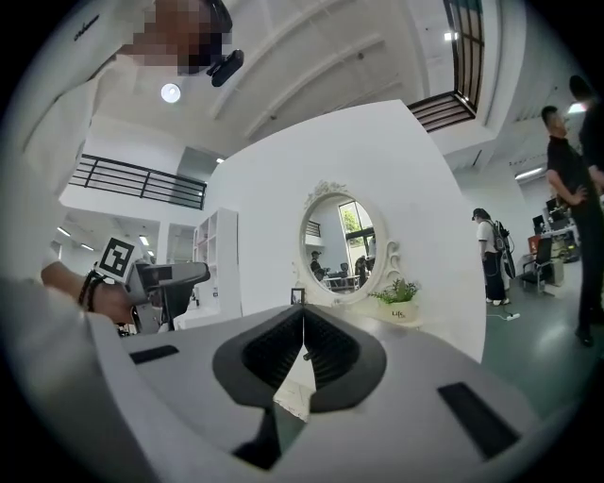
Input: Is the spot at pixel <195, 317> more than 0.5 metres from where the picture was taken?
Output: yep
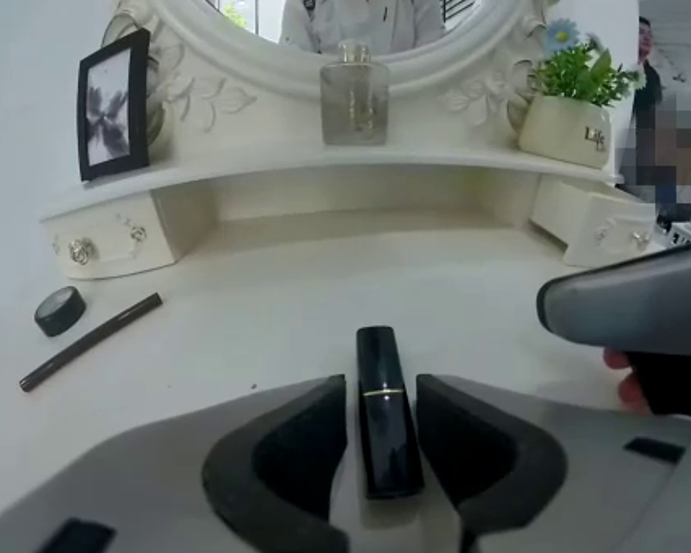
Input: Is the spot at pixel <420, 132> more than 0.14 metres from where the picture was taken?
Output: yep
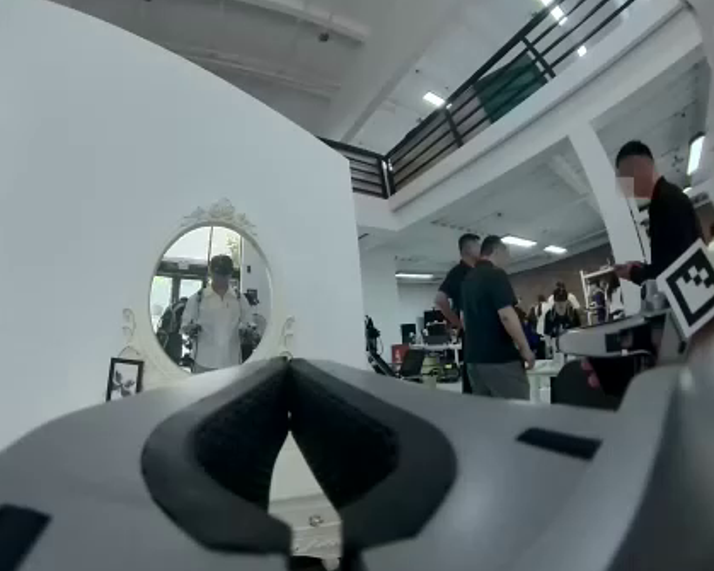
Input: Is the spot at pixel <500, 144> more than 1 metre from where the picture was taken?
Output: yep
